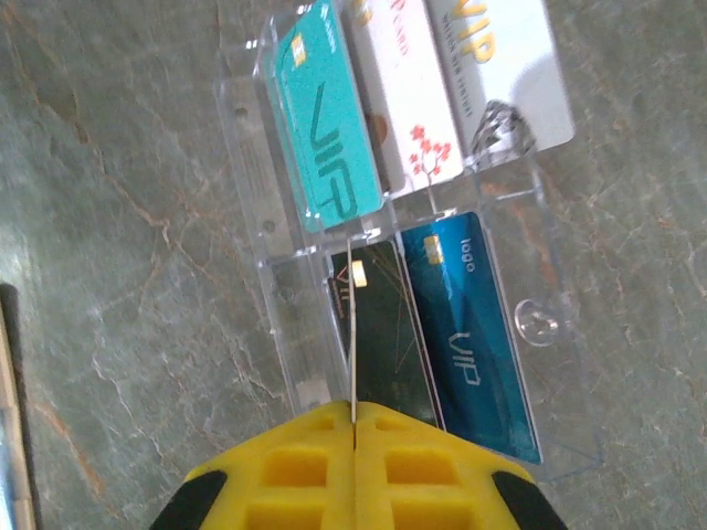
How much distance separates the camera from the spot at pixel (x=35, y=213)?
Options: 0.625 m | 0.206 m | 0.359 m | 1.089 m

0.206 m

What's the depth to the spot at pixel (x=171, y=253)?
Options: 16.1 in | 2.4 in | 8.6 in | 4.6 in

8.6 in

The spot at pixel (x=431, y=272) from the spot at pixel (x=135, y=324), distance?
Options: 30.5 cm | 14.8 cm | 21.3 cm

14.8 cm

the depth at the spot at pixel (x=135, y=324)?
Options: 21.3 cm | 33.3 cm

21.3 cm

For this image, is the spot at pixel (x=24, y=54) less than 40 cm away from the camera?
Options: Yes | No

Yes

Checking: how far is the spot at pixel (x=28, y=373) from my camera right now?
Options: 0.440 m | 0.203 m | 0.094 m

0.203 m

